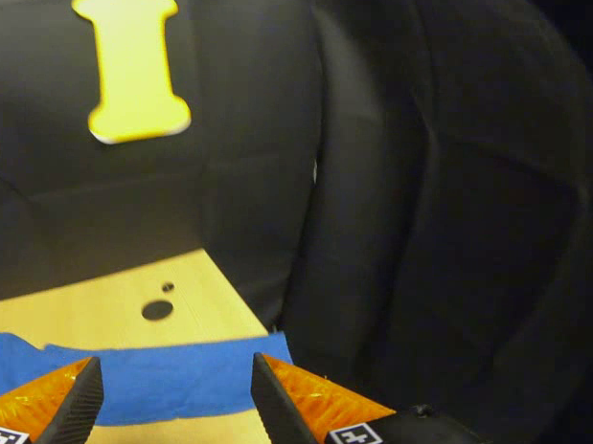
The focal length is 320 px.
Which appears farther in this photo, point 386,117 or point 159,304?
point 386,117

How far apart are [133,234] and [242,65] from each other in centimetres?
42.4

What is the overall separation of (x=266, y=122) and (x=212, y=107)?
124 mm

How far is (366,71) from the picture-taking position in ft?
1.853

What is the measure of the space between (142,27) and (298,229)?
2.010ft

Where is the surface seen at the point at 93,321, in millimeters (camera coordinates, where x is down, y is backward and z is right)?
(194, -404, -325)

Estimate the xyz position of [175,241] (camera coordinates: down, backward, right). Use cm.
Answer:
(4.5, -58.5, -24.3)

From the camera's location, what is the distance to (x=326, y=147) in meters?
0.687

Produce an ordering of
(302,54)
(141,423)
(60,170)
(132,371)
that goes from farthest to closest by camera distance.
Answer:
(302,54)
(60,170)
(132,371)
(141,423)

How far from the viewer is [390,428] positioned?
7.5 cm

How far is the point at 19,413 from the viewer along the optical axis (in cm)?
5.1

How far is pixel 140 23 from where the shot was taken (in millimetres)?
345

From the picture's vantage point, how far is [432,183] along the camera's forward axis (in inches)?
22.49

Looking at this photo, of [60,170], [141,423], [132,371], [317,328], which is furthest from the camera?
[317,328]

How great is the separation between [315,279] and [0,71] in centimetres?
85.4

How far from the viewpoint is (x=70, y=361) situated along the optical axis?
0.309 m

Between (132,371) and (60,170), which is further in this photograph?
(60,170)

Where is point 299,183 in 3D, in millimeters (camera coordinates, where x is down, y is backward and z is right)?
(-100, -715, 10)

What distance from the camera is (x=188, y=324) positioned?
439 mm

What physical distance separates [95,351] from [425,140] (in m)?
0.712

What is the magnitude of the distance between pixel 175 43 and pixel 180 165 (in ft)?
0.817

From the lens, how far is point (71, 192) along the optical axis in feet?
1.311
